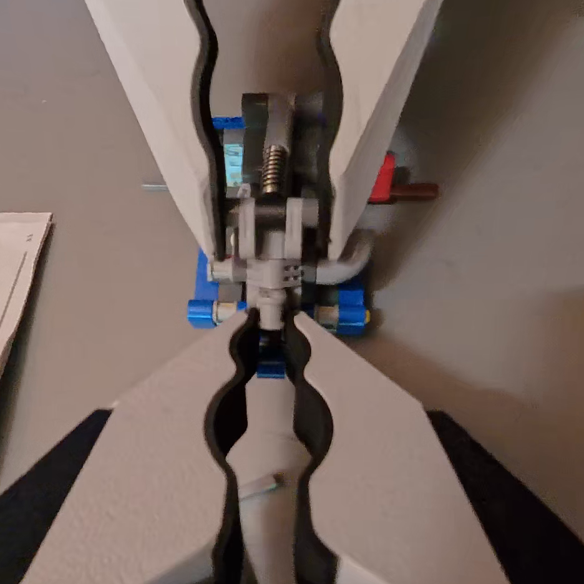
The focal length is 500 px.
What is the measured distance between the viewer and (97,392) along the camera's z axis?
0.600 feet

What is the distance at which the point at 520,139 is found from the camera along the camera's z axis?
18.6 cm

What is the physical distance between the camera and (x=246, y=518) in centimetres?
15.7

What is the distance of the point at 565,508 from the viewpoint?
14.2 cm

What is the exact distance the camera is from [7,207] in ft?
0.729

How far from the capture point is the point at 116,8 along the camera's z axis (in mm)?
108

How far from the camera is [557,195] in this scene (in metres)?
0.176

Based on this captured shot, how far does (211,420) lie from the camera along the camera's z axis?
91mm

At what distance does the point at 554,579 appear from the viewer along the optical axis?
63 millimetres
